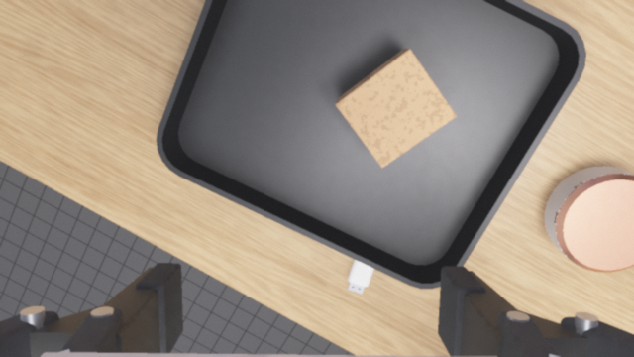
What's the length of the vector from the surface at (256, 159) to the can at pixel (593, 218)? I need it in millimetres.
284 millimeters
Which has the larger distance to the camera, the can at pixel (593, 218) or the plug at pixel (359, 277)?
the plug
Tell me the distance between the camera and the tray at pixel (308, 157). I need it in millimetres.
417 millimeters
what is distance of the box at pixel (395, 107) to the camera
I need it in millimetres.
348 millimeters
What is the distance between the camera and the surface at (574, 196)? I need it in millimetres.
376 millimeters
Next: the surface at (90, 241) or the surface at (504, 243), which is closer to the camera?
the surface at (504, 243)
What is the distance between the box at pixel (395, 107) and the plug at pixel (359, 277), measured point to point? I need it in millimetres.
170 millimeters
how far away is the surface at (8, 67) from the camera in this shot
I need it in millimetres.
423 millimeters
